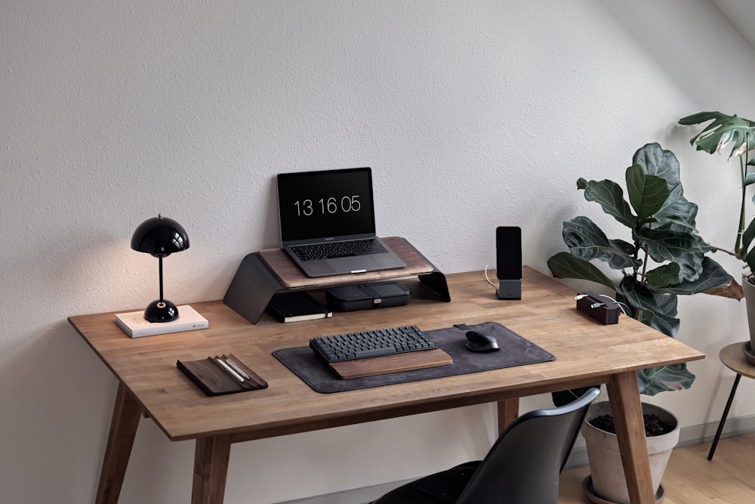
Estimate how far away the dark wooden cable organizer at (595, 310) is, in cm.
257.0
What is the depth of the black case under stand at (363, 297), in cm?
263.1
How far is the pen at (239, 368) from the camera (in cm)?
211.7
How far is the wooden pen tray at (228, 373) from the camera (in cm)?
207.2
